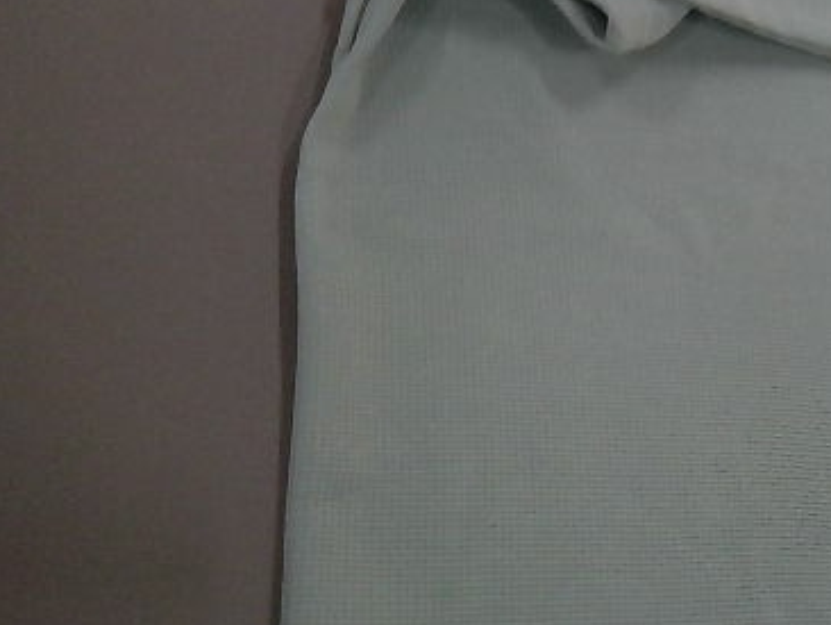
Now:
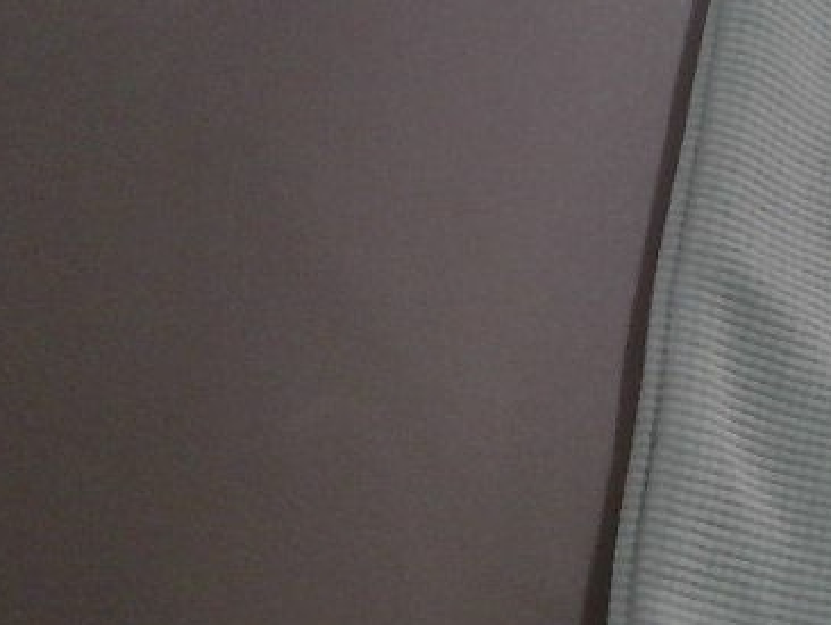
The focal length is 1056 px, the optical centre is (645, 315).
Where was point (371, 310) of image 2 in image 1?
out of view
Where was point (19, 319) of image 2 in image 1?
out of view
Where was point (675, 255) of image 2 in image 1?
out of view
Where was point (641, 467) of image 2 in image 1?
out of view
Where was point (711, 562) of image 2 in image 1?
out of view
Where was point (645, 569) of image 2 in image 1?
out of view
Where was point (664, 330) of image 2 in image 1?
out of view
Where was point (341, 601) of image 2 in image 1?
out of view
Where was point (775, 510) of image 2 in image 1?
out of view
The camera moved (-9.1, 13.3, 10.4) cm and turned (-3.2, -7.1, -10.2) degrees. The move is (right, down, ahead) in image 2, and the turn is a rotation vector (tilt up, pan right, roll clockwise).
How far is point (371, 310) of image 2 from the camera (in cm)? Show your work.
Match in image 1: out of view, so can't triangulate
Depth ≈ 15.9 cm
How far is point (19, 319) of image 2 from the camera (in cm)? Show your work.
Match in image 1: out of view, so can't triangulate
Depth ≈ 14.4 cm
